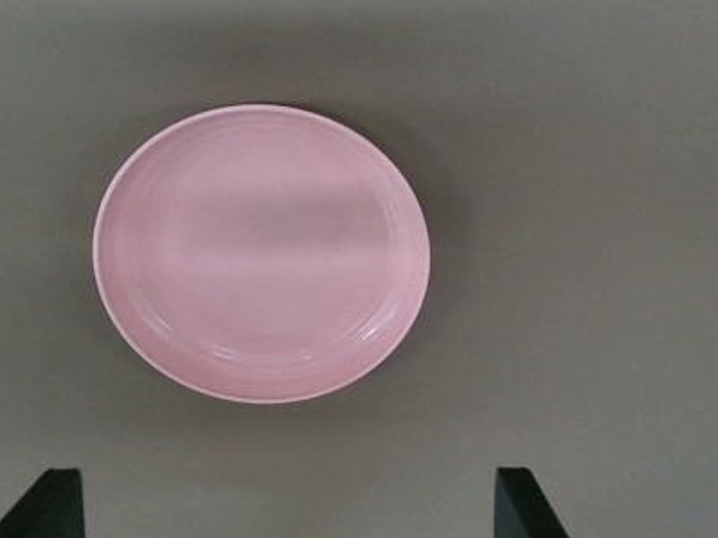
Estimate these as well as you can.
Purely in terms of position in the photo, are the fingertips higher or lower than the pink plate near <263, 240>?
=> Lower
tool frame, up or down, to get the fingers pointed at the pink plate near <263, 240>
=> up
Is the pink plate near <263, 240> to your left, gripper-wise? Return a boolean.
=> True
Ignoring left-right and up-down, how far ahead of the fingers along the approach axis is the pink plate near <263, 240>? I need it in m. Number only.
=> 0.267
